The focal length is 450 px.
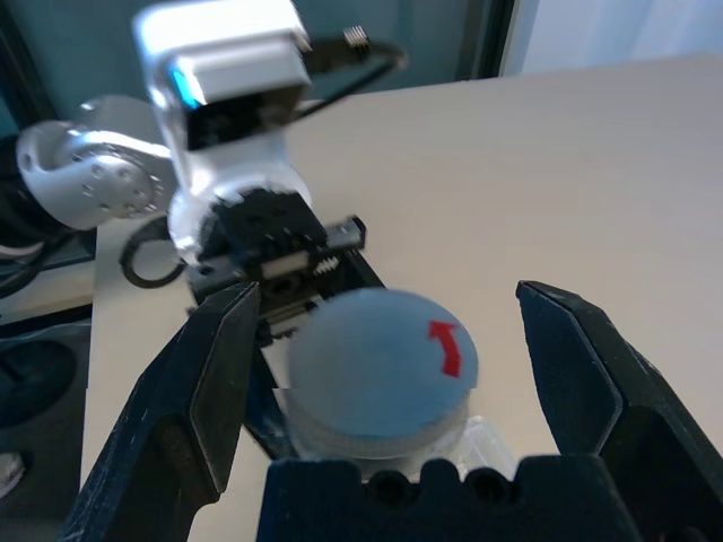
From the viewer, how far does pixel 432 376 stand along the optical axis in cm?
11.4

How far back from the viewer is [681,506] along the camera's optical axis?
0.222 feet

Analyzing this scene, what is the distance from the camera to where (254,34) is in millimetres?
145

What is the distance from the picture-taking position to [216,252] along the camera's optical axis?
0.185 metres

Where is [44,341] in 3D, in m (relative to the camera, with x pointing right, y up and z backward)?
(-0.836, -0.190, -1.192)

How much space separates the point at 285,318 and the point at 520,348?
0.244 meters

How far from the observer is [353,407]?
108 mm

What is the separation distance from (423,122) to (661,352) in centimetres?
47.4

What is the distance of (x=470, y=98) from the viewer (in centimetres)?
77.4

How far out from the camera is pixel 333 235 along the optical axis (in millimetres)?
187

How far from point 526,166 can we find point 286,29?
20.37 inches

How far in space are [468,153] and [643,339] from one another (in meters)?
0.345

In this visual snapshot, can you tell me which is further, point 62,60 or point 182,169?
point 62,60

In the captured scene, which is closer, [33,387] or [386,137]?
[386,137]

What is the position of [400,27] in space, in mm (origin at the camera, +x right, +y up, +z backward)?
(123, 650, -1179)

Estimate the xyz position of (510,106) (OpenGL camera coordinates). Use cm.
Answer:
(26.3, 27.8, -74.8)

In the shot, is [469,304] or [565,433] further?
[469,304]

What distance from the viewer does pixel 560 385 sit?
0.100 metres

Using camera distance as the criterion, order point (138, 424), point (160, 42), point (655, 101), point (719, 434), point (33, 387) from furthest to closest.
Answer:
point (33, 387)
point (655, 101)
point (719, 434)
point (160, 42)
point (138, 424)

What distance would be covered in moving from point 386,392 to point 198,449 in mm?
49

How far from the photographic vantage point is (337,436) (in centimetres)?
10.4

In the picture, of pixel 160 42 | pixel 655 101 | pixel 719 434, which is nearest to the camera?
pixel 160 42

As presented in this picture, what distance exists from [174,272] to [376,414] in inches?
14.52
